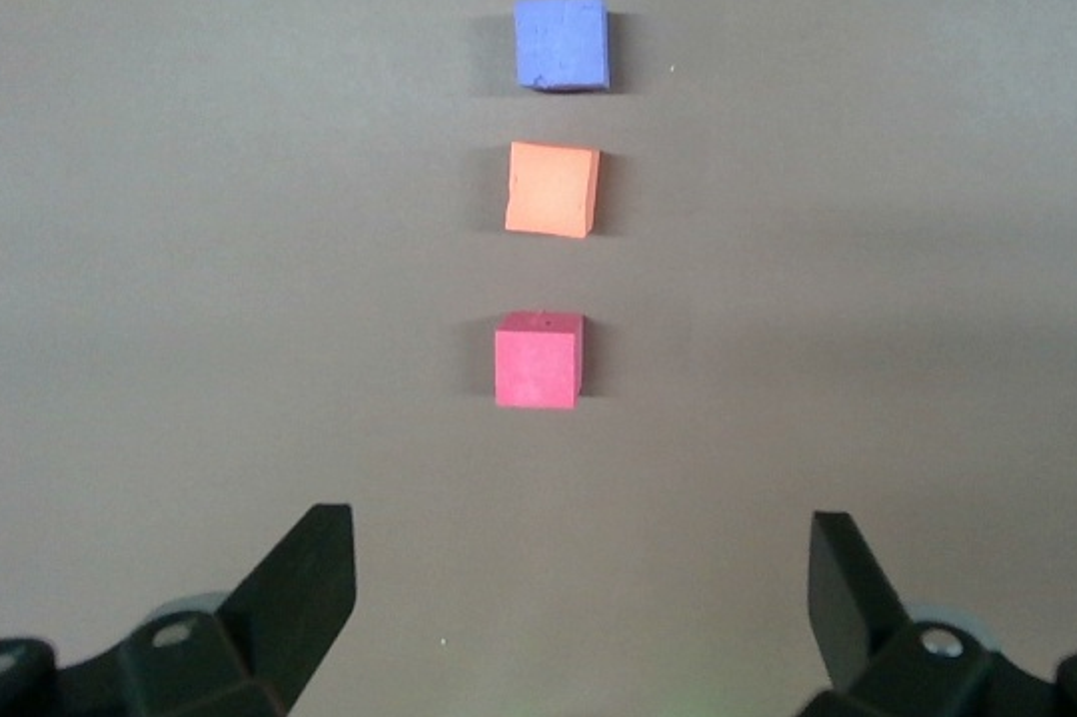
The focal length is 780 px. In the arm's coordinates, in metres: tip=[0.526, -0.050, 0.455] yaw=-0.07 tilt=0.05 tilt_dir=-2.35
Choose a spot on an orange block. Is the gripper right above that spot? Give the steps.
Orange block: at (552, 178)
Spot straight below the gripper: (637, 267)
Error right in the picture: about -0.058 m
Error up in the picture: about 0.073 m
Picture right, in the arm's axes = (cos(yaw), sin(yaw)) = (cos(-0.07), sin(-0.07)) = (0.998, -0.070)
Picture up, in the arm's axes = (-sin(yaw), cos(yaw)) = (0.070, 0.998)
Move = error right * picture right + error up * picture up = -0.058 * (0.998, -0.070) + 0.073 * (0.070, 0.998) = (-0.053, 0.077) m
New position = tip + move = (0.526, -0.050) + (-0.053, 0.077) = (0.473, 0.027) m
Length of the move = sqrt((-0.053)^2 + 0.077^2) = 0.093 m
Lined up (within 0.02 m)? 0.093 >= 0.02, so no
